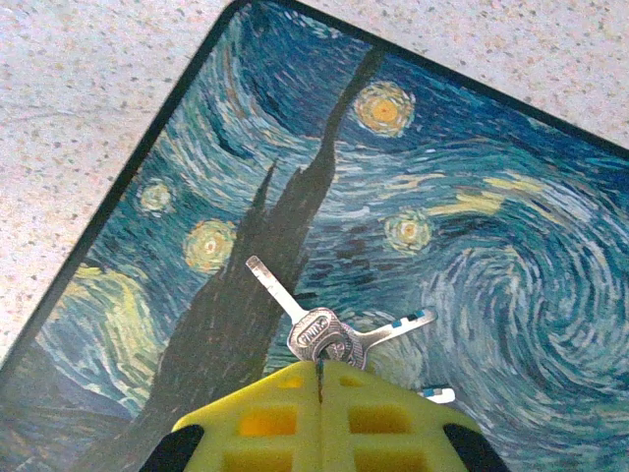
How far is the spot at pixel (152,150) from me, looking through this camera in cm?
~11.1 cm
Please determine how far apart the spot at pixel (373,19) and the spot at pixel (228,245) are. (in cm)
~17.2 cm
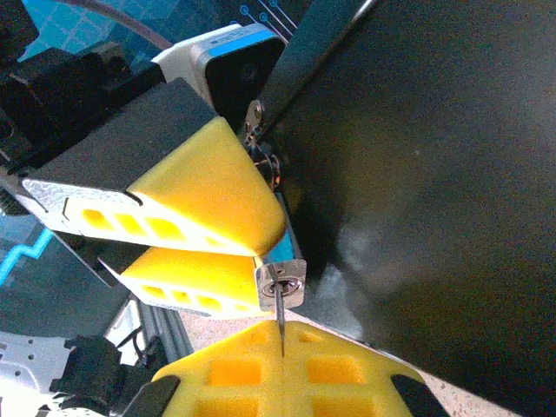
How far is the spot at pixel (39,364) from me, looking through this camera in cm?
~37.3 cm
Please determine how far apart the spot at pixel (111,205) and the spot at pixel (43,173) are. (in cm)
~2.3 cm
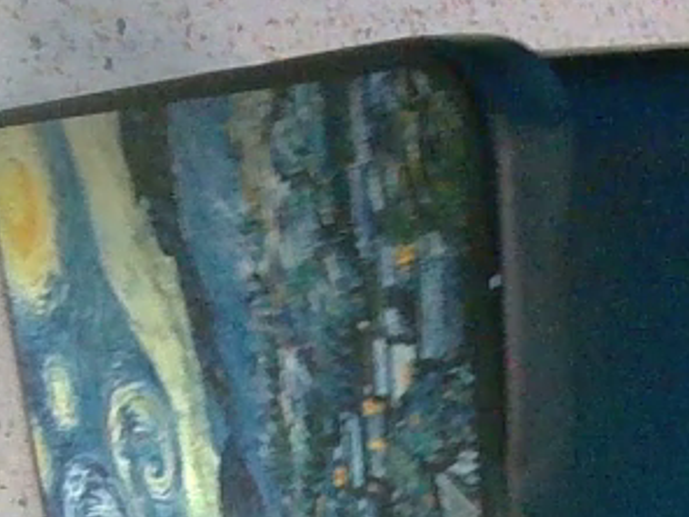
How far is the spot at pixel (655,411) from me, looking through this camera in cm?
~11.9 cm
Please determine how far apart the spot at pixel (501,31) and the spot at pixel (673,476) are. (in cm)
~27.3 cm
